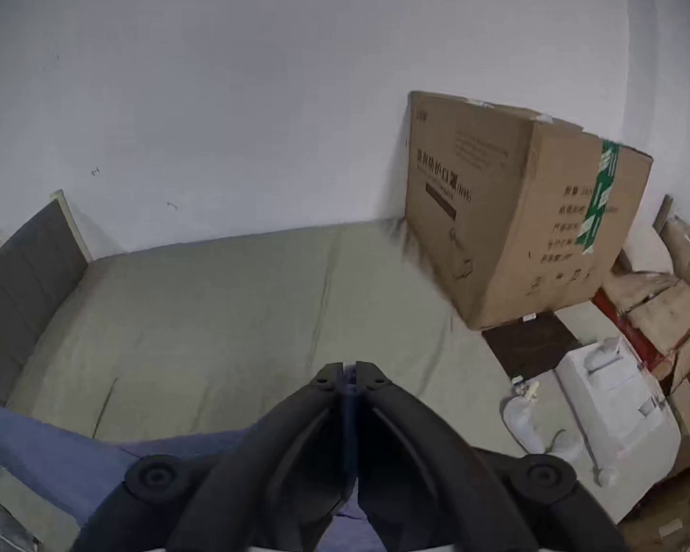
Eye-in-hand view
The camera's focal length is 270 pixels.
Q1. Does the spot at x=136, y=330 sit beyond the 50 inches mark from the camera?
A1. No.

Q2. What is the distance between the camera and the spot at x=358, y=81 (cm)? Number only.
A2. 73.7

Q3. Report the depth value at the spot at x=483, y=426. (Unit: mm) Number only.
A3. 437

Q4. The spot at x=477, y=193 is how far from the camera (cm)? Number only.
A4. 53.3

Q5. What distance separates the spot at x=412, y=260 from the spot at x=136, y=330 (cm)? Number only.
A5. 87.7

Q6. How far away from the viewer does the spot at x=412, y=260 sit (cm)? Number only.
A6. 85.3

